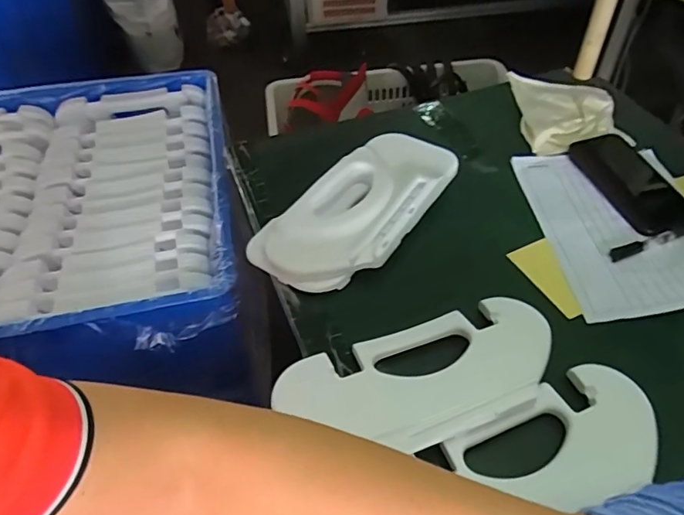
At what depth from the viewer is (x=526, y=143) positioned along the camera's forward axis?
0.713m

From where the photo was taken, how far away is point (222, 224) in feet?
2.228

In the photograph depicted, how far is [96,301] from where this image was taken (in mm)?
581

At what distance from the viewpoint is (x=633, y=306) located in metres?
0.523

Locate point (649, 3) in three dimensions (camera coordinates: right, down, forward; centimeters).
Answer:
(93.8, -77.3, 157.3)

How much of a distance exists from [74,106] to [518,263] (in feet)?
2.642

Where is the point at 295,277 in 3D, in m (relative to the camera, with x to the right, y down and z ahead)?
(-0.048, 0.021, 0.532)

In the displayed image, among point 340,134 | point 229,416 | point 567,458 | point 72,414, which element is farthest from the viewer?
point 340,134

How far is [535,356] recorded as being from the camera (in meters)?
0.459

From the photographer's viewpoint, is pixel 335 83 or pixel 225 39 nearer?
pixel 335 83

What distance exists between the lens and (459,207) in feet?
2.153

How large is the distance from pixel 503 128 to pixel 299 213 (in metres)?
0.348

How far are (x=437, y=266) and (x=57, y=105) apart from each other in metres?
0.766

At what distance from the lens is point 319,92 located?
1.166 m

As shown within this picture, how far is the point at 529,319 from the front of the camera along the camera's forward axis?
1.613 feet

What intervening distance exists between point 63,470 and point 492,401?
12.75 inches

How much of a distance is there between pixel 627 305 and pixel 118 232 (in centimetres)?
62.0

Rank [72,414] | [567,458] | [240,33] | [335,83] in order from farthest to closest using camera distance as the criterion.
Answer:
[240,33] > [335,83] > [567,458] > [72,414]

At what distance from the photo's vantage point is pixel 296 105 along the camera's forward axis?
1067 millimetres

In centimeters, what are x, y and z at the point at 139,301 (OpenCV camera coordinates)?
(-22.7, 5.0, 57.5)

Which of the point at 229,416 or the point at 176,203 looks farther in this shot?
the point at 176,203

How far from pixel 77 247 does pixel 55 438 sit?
527mm

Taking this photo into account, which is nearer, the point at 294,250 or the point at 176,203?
the point at 294,250
